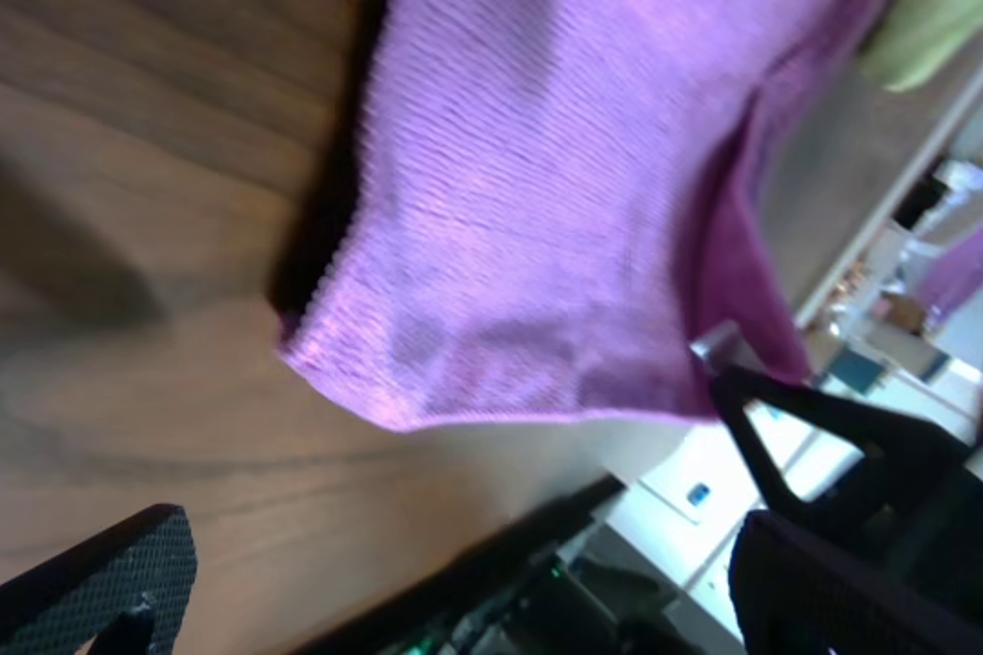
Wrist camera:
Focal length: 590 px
For alignment with the purple cloth at column 574, row 119, how should the TCP move across and up or down in its own frame?
Answer: Right 1.3 in; up 2.1 in
The purple cloth at column 574, row 119: how far in front of the fingers, along the direction the hand points?
Answer: Roughly 3.8 in
